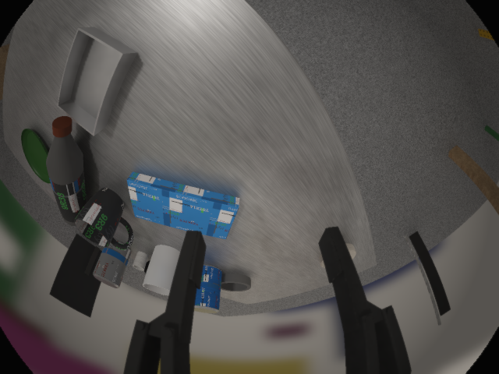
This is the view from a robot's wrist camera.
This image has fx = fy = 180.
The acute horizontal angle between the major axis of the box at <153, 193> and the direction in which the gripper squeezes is 18 degrees.
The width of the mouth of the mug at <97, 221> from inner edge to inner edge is 68 mm.
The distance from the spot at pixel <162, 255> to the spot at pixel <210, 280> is 121 mm.
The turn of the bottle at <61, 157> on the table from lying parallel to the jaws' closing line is 56 degrees.
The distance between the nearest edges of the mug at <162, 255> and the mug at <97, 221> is 70 mm.
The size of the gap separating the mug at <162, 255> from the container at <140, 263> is 32 mm.
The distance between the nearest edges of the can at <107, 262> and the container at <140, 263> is 16 mm.
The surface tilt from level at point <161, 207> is 0 degrees.
